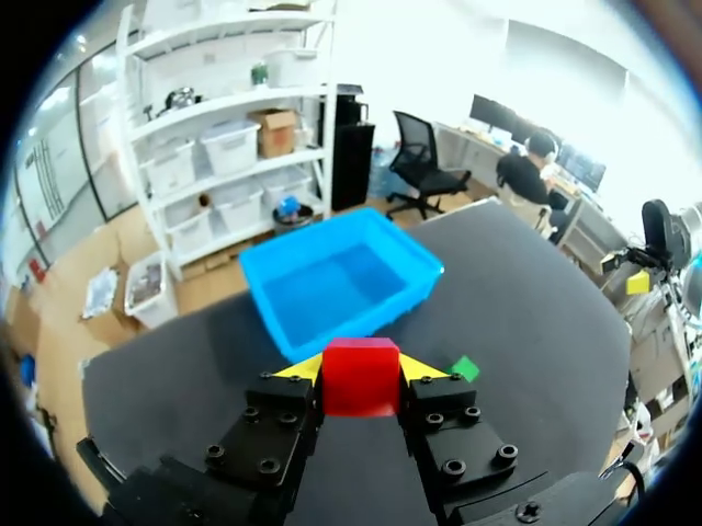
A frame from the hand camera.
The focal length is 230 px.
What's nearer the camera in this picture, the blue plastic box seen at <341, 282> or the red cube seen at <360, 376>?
red cube

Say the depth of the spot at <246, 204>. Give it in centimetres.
119.6

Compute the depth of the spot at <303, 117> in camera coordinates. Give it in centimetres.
140.5

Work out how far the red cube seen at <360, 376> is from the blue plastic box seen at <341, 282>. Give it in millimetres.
269

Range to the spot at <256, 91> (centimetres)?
83.1

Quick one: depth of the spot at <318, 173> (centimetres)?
146.6

